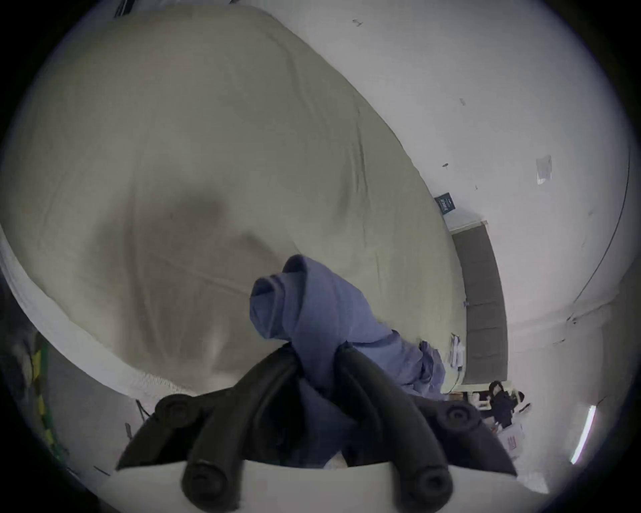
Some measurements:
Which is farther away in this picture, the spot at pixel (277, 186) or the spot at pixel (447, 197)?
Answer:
spot at pixel (447, 197)
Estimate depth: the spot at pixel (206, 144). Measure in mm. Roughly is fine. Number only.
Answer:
158
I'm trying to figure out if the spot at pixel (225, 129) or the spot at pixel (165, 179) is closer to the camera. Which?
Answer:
spot at pixel (165, 179)
